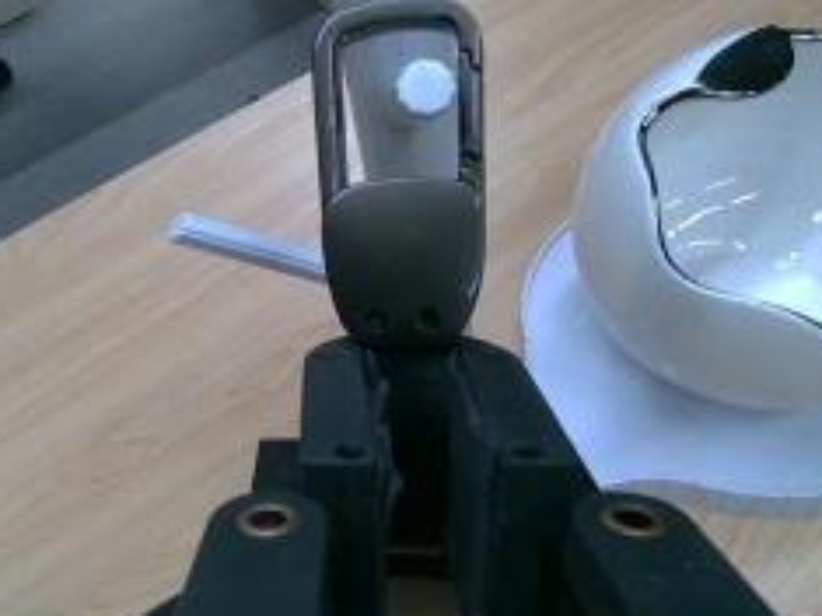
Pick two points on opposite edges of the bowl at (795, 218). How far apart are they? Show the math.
Actual span ≈ 12.6 cm
Edge pixels: (794, 33), (794, 407)
Span in the image = 407 - 33 = 374 px
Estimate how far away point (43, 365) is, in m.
0.374
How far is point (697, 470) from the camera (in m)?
0.268
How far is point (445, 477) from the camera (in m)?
0.105
